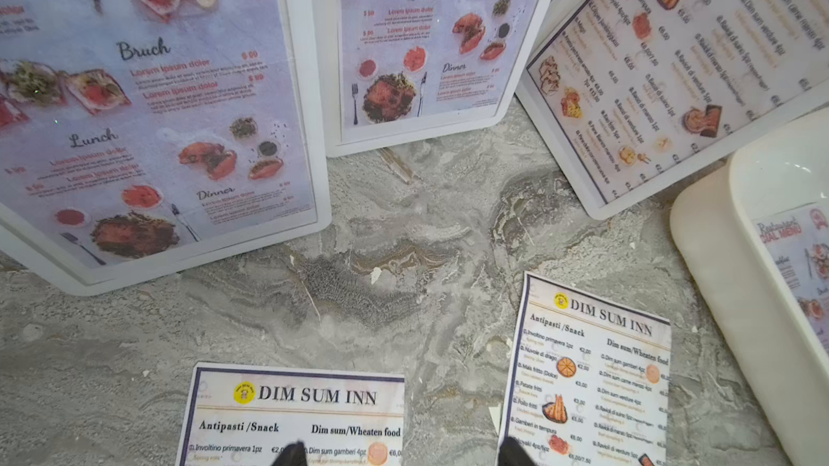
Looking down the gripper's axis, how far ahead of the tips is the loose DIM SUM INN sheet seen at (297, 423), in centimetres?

Roughly 9.8 cm.

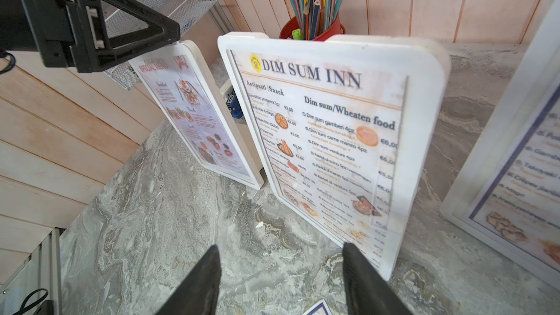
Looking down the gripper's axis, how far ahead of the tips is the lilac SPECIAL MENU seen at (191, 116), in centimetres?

Roughly 21.9 cm.

